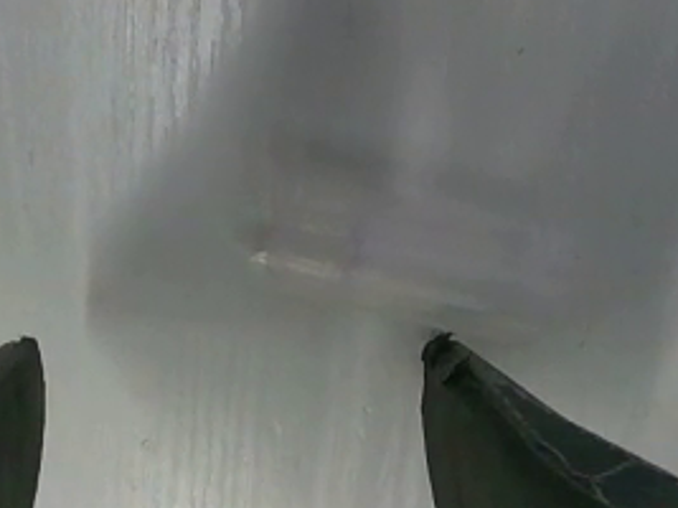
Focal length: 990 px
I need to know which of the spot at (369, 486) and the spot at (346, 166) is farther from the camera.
The spot at (369, 486)
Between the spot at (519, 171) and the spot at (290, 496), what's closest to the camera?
The spot at (519, 171)
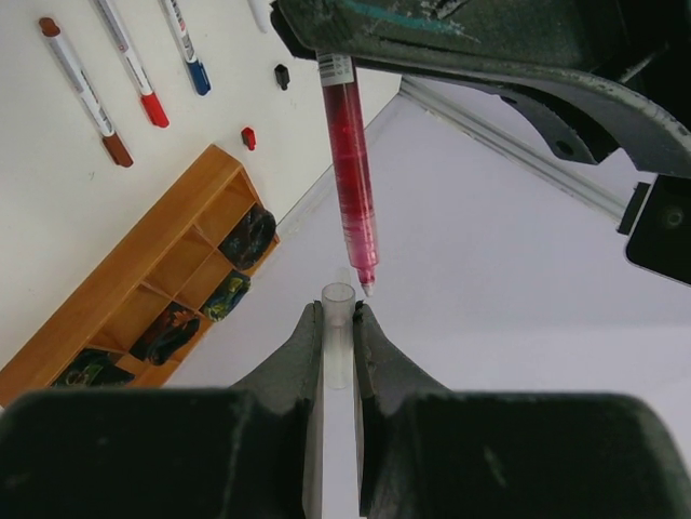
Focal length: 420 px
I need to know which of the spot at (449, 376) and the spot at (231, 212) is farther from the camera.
The spot at (449, 376)
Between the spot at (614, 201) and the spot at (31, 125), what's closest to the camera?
The spot at (31, 125)
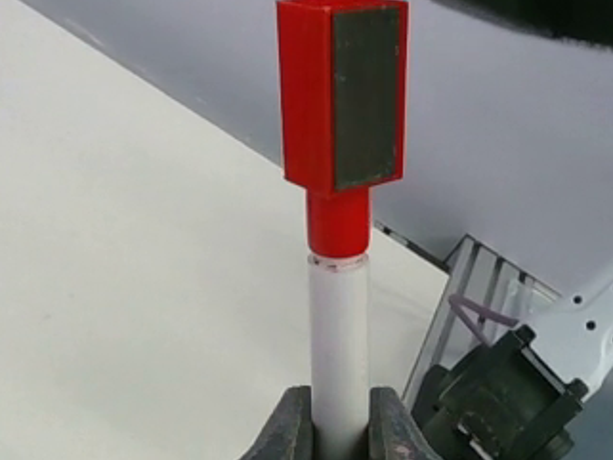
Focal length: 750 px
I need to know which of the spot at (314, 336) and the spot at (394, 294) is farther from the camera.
The spot at (394, 294)
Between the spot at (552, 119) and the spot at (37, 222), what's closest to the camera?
The spot at (37, 222)
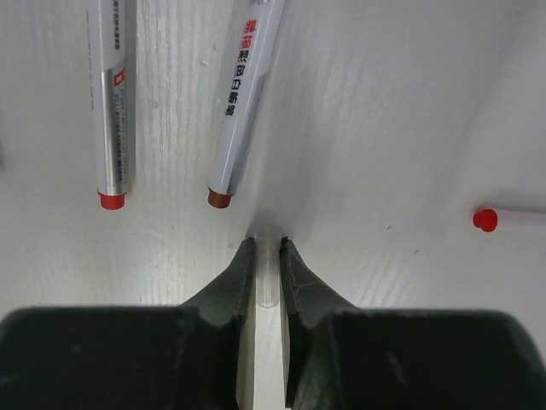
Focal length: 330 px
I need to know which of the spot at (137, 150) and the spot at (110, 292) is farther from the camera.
The spot at (110, 292)
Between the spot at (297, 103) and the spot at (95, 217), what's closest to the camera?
The spot at (297, 103)
